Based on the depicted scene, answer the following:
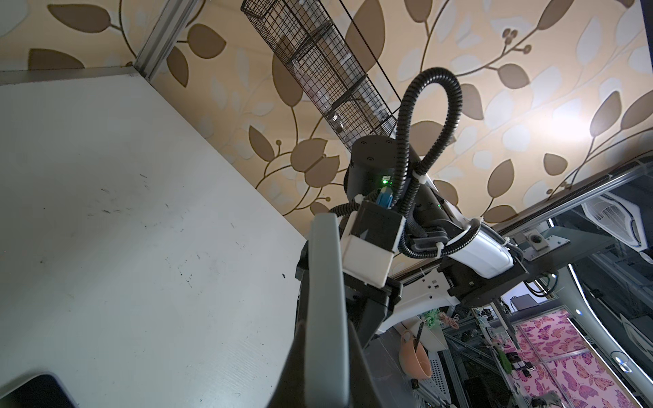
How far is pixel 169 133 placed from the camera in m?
0.541

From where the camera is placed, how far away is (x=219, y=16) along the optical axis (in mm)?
553

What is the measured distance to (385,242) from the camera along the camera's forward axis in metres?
0.144

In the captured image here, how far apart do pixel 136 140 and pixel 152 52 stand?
26.4 cm

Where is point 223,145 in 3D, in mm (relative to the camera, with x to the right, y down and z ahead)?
(-318, -171, 707)

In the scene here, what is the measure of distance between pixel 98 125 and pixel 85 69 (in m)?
0.152

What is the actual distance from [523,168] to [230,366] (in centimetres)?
85.5

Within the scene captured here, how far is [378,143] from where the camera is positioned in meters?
0.247

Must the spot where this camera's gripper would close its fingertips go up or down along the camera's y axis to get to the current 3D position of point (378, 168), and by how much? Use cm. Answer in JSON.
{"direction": "up", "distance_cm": 8.3}

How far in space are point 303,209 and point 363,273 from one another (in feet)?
2.167

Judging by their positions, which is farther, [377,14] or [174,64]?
[174,64]

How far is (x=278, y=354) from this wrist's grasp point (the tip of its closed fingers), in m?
0.454

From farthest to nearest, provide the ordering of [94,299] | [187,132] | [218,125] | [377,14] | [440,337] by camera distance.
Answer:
[440,337] → [218,125] → [187,132] → [377,14] → [94,299]

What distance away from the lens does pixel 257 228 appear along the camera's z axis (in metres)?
0.610

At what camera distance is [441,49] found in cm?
53.8

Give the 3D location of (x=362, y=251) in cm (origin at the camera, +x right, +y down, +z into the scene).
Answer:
(2.3, 2.8, 14.4)

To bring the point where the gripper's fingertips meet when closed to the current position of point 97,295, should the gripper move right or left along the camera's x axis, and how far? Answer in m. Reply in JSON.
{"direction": "left", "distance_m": 0.306}

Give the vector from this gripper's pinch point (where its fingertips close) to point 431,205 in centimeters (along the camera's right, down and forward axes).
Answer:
(13.4, -5.0, 19.4)

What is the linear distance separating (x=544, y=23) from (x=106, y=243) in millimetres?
932

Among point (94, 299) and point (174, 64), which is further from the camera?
point (174, 64)

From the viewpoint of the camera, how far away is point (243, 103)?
2.113 feet

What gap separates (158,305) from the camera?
352 millimetres

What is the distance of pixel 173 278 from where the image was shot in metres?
0.388

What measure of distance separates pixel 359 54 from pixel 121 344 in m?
0.668

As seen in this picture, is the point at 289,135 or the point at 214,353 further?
the point at 289,135

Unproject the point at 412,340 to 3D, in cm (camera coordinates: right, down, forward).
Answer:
(31.7, 46.8, 83.2)

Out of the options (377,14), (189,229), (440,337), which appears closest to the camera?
(189,229)
